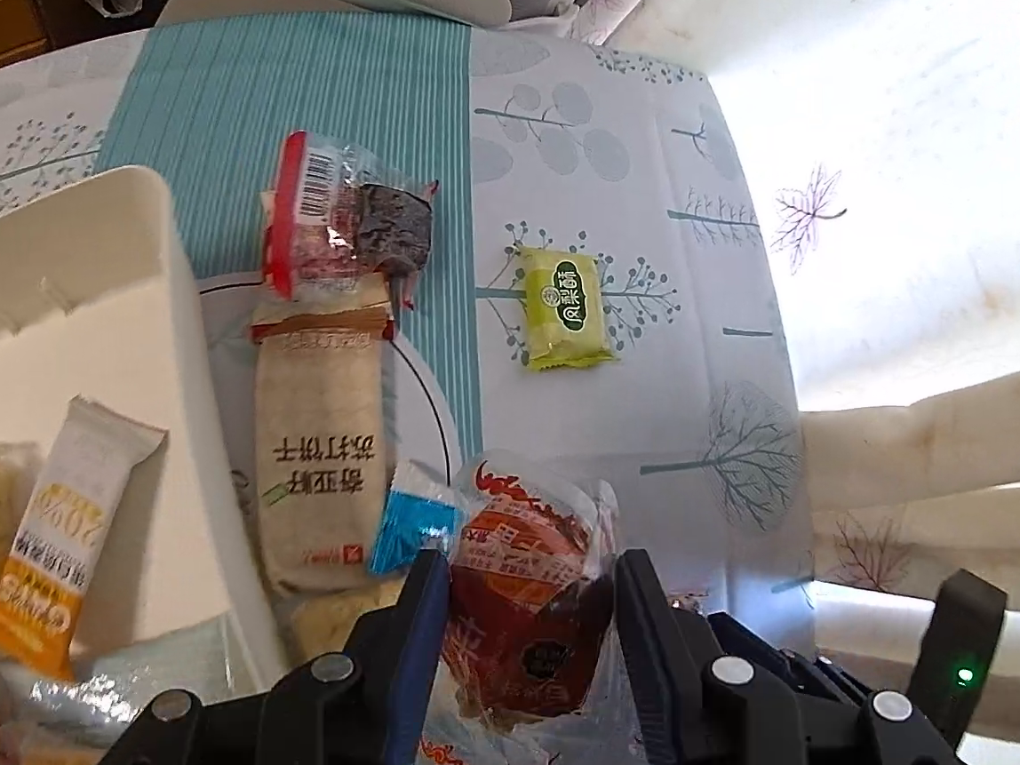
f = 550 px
**Question:** Determine the physical width of the green packet. Report lengths in centimeters.
**Answer:** about 4.2 cm

**Question:** How far does the green packet lie from the point of view of this shot in centimeters?
**Answer:** about 28.1 cm

